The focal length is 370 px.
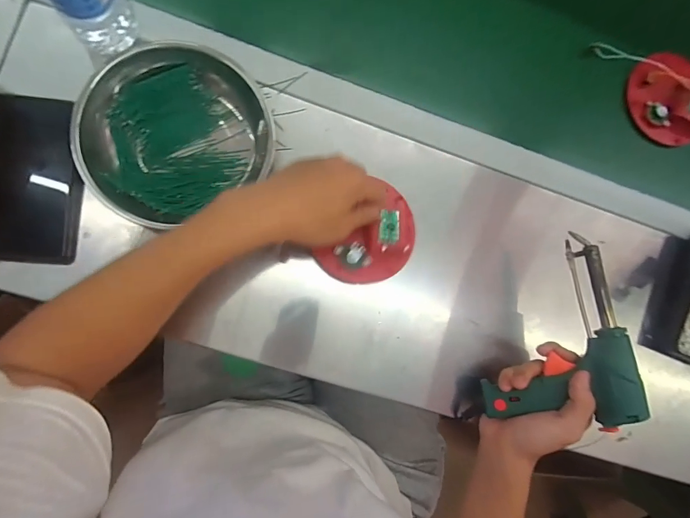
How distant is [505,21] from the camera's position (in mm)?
660

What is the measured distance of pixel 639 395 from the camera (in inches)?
13.51

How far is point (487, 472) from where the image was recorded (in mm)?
386

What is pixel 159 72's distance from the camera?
39.8 centimetres

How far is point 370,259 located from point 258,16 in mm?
558

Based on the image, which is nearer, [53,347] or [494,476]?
[53,347]

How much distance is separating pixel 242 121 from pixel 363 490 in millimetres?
409

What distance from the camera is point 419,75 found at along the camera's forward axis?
30.54 inches

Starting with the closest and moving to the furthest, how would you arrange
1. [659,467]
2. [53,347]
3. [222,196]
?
[53,347], [222,196], [659,467]

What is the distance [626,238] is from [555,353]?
0.888 ft

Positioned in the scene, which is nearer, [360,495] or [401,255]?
[360,495]

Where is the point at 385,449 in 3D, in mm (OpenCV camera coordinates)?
(54, 263, 493)

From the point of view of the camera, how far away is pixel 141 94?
0.393 meters

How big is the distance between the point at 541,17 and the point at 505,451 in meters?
0.649

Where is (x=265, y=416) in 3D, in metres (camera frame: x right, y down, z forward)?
(-0.096, 0.189, 0.427)

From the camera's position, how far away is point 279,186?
1.076 feet

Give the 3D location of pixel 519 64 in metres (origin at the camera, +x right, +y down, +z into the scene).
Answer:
(0.306, -0.339, 0.682)

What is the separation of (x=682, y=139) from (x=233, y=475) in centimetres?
66.3

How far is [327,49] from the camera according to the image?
73.9cm

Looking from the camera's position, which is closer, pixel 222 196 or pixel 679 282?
pixel 222 196

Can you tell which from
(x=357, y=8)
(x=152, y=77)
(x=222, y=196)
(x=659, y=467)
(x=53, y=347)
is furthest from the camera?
(x=357, y=8)

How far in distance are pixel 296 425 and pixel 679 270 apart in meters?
0.527

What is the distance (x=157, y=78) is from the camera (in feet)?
1.301
